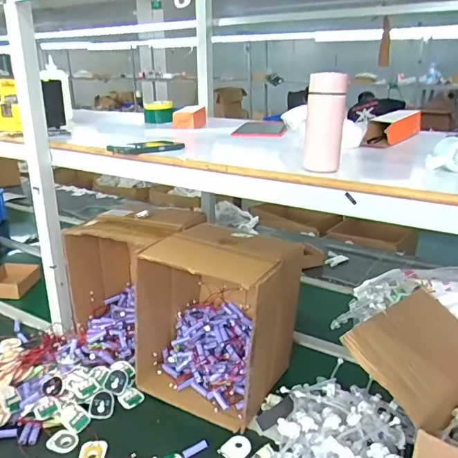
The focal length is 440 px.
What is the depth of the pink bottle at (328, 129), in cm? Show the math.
Endpoints: (331, 71), (323, 173)
True size ≈ 17.6 cm
Size in pixels = √((331 - 323)² + (173 - 71)²) = 102 px
Depth = focal length × true size / size in pixels = 440 × 17.6 / 102 = 75.9 cm
